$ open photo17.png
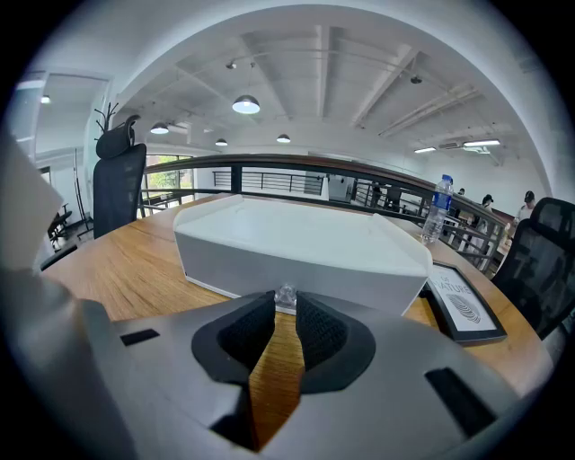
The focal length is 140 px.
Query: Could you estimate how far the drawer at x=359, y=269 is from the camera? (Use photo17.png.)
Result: 101 millimeters
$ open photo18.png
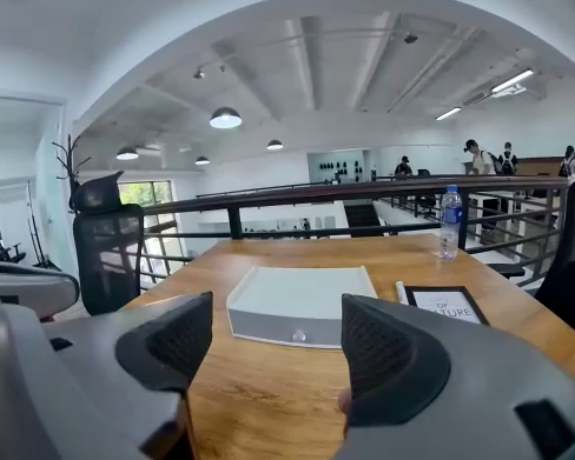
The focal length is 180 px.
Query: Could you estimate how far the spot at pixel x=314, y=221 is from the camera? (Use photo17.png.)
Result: 155 millimeters
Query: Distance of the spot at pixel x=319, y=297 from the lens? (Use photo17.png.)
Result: 86 millimeters
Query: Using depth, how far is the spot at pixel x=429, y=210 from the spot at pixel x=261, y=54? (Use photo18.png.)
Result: 4623 millimeters
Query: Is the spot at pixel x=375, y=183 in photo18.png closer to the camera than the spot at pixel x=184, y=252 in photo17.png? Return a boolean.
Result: false
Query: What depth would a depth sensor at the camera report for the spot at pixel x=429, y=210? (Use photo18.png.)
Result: 3149 millimeters
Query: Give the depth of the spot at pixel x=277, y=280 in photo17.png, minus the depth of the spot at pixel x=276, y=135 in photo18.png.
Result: -5387 millimeters
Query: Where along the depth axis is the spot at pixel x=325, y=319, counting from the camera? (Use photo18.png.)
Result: 251 millimeters
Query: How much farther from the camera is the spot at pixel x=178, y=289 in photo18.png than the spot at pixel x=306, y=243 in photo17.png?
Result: 326 millimeters
